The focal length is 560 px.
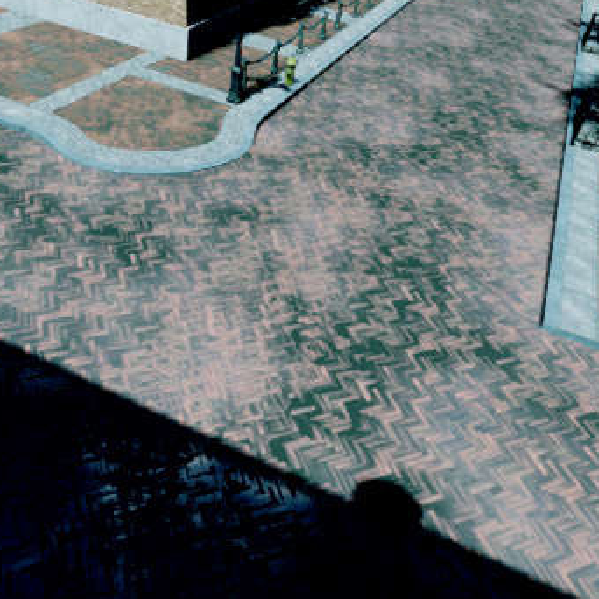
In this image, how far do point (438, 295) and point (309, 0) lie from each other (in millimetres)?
16809

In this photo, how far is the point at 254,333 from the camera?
28.3 ft

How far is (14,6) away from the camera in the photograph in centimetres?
1746

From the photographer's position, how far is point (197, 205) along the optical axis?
11.0 m

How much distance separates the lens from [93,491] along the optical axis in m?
6.34

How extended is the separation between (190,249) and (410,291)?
3.99m

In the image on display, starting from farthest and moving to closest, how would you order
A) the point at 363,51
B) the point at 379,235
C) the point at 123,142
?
1. the point at 363,51
2. the point at 123,142
3. the point at 379,235

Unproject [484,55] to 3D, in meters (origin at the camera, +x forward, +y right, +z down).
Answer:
(21.13, 6.78, -8.99)

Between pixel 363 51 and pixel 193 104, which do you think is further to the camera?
pixel 363 51

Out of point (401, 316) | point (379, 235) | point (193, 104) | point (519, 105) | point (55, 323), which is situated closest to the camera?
point (55, 323)

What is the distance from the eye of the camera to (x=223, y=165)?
12366 millimetres

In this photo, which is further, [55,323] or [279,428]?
[55,323]

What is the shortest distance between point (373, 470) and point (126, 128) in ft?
31.9

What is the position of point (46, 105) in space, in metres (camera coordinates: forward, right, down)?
(13.00, -5.92, -4.50)

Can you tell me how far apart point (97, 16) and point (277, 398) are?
563 inches

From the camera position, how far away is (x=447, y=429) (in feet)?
25.5

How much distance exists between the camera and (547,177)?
14.2 m

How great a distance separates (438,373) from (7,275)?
6928 millimetres

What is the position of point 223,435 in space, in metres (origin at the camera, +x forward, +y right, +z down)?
(7.17, -0.99, 1.76)

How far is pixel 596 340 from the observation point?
9.46m

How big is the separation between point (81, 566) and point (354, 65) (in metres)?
16.8

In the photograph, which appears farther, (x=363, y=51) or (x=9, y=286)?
(x=363, y=51)

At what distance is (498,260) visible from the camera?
11.1 metres
